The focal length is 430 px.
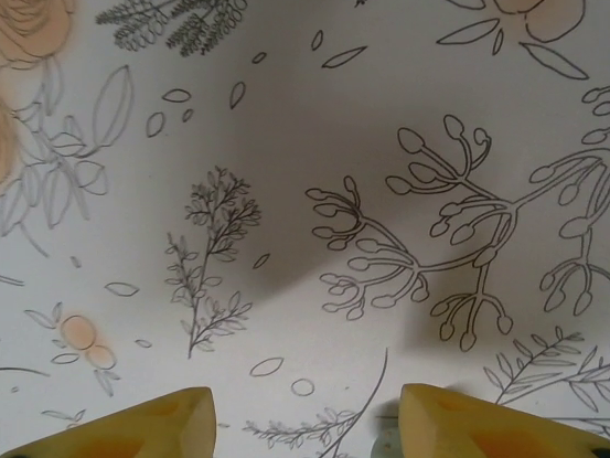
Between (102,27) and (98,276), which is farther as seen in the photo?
(98,276)

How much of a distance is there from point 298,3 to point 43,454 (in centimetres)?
8.9

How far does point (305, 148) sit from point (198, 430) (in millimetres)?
61

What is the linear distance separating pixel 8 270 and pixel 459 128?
5.05 inches

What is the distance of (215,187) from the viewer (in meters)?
0.101

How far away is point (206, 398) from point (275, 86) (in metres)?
0.066

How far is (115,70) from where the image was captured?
0.319 feet

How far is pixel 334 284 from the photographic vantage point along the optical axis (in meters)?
0.103

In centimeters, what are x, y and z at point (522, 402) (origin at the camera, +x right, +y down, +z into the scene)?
(5.3, 4.2, 10.2)

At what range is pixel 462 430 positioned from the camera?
0.069 metres

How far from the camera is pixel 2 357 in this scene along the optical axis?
0.138 m

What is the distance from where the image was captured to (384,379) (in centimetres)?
10.9

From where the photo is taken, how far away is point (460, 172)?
8.8 cm

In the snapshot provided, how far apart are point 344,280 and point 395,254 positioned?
0.045 ft

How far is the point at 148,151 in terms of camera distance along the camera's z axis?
10.2 cm

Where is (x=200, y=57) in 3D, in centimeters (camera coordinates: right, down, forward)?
(-2.2, -3.6, 9.2)

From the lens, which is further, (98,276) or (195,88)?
(98,276)

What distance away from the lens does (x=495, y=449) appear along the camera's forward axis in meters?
0.071

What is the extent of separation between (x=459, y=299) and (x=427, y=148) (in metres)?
0.035

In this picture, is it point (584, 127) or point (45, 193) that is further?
point (45, 193)

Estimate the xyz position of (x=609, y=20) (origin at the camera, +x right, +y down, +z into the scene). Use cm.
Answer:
(5.2, -3.6, 7.5)
